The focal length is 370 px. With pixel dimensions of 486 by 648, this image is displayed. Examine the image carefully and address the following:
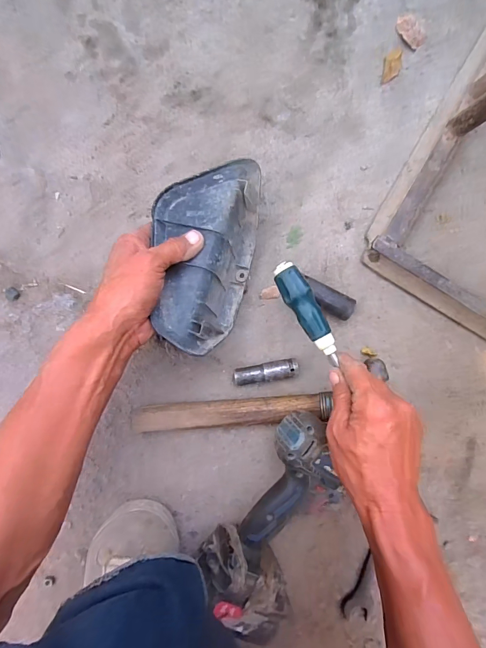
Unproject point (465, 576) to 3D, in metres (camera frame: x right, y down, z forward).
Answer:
(0.305, 0.347, 0.506)

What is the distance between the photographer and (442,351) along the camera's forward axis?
0.485 m

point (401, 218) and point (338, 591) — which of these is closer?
point (401, 218)

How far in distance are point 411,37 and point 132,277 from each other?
44.5 centimetres

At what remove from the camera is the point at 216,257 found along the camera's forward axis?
37.2cm

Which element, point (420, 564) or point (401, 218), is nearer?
point (420, 564)

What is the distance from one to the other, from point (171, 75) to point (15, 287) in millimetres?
304

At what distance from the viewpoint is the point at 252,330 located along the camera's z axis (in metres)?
0.456

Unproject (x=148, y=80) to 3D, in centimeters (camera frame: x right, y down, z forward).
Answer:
(-10.8, -28.0, 42.4)

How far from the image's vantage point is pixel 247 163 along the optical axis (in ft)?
1.241

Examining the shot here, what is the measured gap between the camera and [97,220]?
43.0 cm

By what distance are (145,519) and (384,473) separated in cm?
27.9

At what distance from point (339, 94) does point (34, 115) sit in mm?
356

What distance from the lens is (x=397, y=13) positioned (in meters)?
0.447

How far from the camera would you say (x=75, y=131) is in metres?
0.419

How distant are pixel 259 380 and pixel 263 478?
12.6 cm

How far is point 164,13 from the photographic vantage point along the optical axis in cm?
42.0

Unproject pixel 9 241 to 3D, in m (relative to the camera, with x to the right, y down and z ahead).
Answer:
(-0.265, -0.094, 0.419)

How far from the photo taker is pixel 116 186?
42.9 cm

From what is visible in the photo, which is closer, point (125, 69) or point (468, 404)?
point (125, 69)

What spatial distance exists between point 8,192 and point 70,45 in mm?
177

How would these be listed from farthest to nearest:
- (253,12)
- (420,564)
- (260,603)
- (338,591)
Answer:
(338,591) > (253,12) > (260,603) > (420,564)

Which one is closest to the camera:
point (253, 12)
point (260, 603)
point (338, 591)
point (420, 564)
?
point (420, 564)
